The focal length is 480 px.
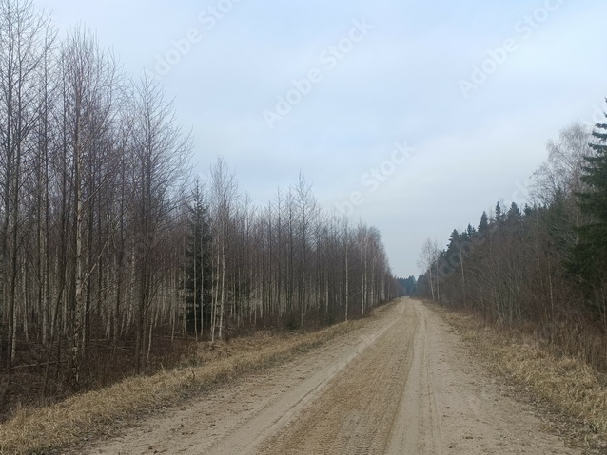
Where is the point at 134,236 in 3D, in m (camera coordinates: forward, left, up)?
(15.27, 5.59, -0.32)

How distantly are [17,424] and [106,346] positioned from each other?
43.5 ft

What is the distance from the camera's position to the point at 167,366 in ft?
48.1

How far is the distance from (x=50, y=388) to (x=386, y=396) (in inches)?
343

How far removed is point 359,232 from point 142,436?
1999 inches

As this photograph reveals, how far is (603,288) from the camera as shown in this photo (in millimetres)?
21305

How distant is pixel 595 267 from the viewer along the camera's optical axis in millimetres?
23421

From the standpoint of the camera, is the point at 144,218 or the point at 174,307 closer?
the point at 144,218

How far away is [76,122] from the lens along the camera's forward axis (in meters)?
12.7

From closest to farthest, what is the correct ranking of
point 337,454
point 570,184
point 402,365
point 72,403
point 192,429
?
point 337,454
point 192,429
point 72,403
point 402,365
point 570,184

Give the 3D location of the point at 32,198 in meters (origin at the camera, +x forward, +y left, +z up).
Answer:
(14.39, 8.57, 0.93)

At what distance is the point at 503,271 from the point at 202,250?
1968cm

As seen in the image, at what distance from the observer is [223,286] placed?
2441 centimetres

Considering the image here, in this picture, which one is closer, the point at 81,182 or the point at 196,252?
the point at 81,182

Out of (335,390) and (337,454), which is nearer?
(337,454)

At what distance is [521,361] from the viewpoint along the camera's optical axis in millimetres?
14204

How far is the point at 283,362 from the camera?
47.8 feet

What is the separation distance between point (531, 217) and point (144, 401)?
148 ft

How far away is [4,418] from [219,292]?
62.4ft

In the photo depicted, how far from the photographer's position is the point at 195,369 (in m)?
12.6

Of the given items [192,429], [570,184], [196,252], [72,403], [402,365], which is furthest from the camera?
[570,184]

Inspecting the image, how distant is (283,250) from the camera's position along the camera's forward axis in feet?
125

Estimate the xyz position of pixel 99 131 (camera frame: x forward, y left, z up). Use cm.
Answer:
(1307, 573, 268)
